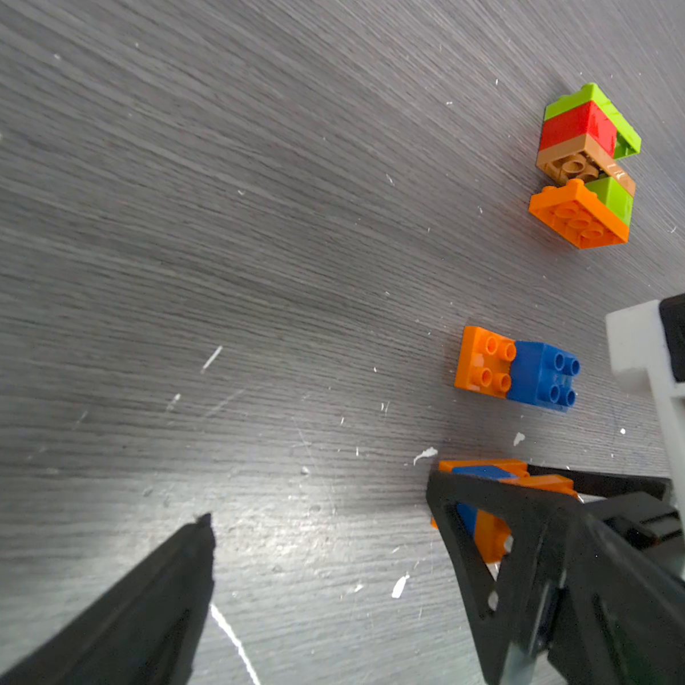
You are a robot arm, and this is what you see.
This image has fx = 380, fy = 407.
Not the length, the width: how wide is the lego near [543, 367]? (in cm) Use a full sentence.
The real width of the lego near [543, 367] is roughly 3.5cm.

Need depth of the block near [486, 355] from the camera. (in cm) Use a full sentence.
The block near [486, 355] lies at roughly 20.5cm from the camera.

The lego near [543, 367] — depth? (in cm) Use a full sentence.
The lego near [543, 367] appears at a camera distance of 20.3cm.

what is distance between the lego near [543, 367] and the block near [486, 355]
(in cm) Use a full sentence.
The distance of the lego near [543, 367] from the block near [486, 355] is about 3.0cm.

